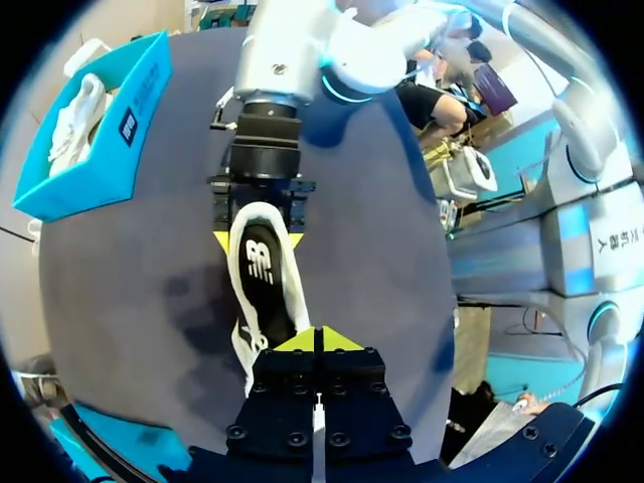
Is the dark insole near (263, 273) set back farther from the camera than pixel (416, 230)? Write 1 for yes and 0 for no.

0

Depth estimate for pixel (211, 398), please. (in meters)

Estimated at 0.240 meters.

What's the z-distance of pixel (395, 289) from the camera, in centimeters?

Roughly 37.9 centimeters.

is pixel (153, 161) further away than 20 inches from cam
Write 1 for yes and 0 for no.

0

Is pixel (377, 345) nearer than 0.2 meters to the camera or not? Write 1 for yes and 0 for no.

0

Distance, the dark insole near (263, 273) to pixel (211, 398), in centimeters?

Just about 23.0 centimeters.

